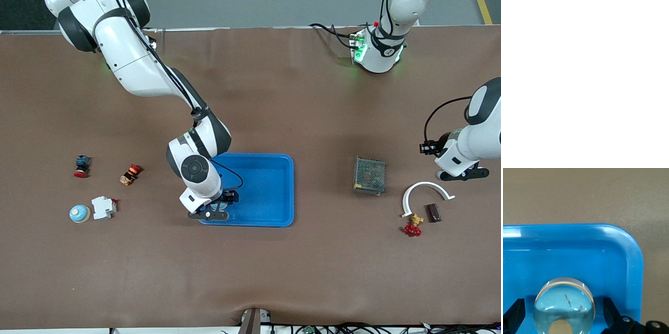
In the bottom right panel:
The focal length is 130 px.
Input: What about the blue bell at 564,303, within 10 centimetres of the jaw tips? Return a boolean.
Output: true
